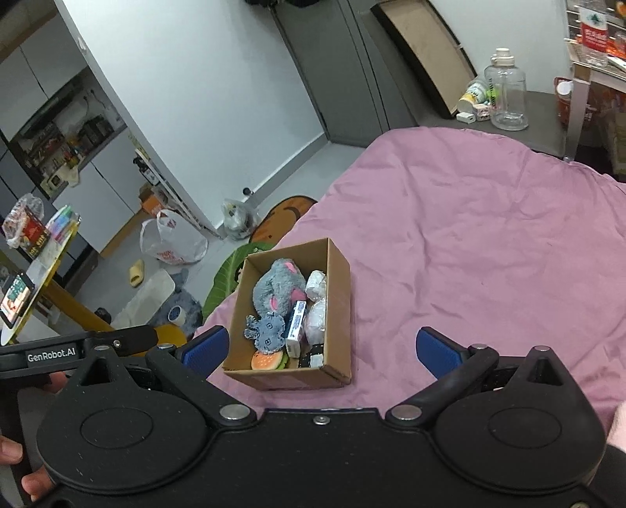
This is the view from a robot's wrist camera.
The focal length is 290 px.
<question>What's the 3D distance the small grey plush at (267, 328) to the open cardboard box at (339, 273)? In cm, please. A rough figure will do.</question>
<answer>13 centimeters</answer>
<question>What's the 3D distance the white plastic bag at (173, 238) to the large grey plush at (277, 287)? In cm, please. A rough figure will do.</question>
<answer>110 centimeters</answer>
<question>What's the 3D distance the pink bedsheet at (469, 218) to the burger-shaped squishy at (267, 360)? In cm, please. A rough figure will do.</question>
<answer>40 centimeters</answer>
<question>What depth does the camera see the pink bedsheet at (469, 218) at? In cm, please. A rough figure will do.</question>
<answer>46 centimeters</answer>
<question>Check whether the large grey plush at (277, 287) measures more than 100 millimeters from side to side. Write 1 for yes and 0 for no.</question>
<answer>0</answer>
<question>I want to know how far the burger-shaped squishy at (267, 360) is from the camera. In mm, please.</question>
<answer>402 millimeters</answer>
